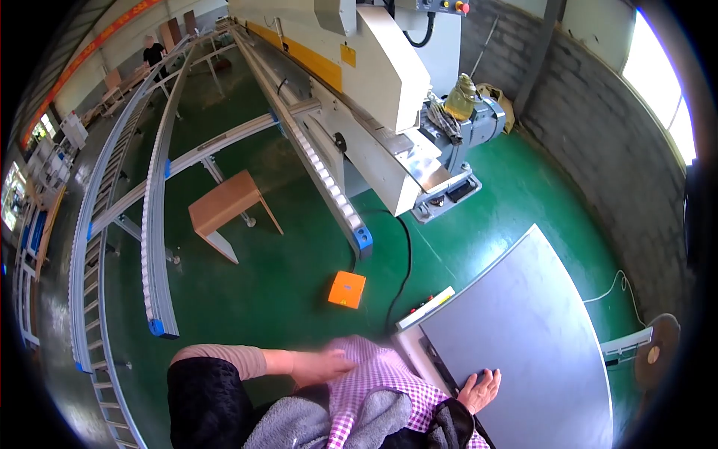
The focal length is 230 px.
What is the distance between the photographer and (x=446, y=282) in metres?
1.444

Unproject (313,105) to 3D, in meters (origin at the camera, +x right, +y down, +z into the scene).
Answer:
(-0.234, -0.681, 1.260)

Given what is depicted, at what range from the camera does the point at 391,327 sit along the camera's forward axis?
131.7 centimetres

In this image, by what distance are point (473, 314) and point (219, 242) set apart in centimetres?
147.4

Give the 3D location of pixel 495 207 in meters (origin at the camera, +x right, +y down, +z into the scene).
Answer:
(1.280, -0.090, 1.771)

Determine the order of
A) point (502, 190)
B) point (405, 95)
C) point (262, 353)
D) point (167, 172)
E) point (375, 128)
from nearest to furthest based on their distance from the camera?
point (262, 353), point (405, 95), point (375, 128), point (167, 172), point (502, 190)

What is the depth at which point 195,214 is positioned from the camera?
1.089 meters

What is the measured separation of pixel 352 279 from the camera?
4.509ft

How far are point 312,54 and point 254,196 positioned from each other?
83.5 cm

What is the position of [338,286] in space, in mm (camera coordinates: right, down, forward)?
(-79, 408, 1321)

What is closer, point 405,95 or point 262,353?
point 262,353

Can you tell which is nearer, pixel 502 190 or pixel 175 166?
pixel 175 166

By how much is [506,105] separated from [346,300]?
9.399 feet

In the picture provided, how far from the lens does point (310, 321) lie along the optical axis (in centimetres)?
133.5

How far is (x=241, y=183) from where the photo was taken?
3.775 feet

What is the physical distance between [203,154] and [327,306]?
3.868 feet

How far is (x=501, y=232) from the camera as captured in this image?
5.403 ft

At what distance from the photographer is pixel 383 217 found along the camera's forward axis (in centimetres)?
167.8

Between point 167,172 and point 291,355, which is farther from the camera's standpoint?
point 167,172

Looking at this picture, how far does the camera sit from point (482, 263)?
1508 millimetres

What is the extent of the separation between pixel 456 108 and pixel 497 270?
662 millimetres

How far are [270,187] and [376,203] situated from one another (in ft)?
2.977

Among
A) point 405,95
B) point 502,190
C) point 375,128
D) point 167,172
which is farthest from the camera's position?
point 502,190
